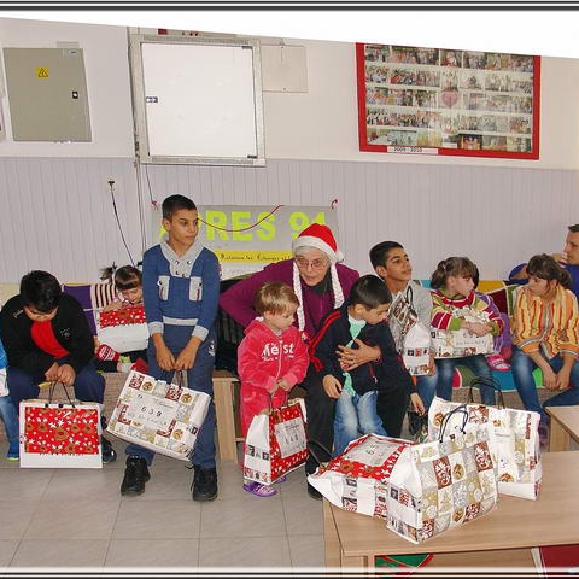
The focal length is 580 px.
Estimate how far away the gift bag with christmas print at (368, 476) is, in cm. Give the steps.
Endpoints: (374, 434), (342, 509)
True span ≈ 25.2 cm
Span in pixels = √((374 - 342)² + (509 - 434)²) = 82 px
Distance = focal length × true span / span in pixels = 580 × 25.2 / 82 = 178.2 cm
